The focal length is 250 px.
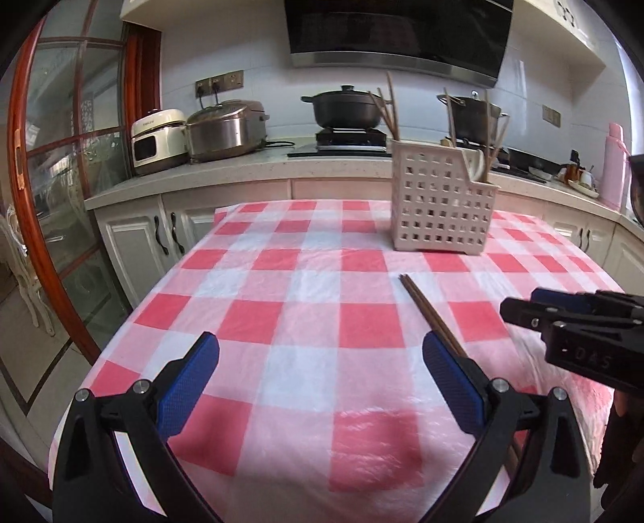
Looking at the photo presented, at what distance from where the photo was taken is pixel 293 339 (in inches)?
8.09

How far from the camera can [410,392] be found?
0.154m

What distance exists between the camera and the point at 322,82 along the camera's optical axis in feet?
2.857

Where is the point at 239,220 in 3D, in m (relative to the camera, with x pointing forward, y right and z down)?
(0.468, -0.161, -0.087)

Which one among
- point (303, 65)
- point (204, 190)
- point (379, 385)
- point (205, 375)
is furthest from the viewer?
point (303, 65)

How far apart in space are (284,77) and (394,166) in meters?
0.925

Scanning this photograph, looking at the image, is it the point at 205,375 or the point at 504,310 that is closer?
the point at 205,375

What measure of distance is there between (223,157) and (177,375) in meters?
0.805

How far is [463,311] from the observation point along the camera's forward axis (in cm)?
22.1

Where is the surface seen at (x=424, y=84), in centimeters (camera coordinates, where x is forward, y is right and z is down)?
(82.4, 46.2, -80.8)

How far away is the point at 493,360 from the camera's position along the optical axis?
6.45 inches

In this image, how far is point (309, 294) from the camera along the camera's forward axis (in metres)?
0.261

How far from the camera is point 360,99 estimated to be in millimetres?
605

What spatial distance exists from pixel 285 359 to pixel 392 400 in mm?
88

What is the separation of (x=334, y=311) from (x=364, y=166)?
0.374m

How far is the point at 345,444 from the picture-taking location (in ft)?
0.409

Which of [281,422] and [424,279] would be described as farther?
[424,279]

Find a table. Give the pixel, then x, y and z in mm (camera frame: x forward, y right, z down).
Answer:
(281, 362), at (185, -31, 77)
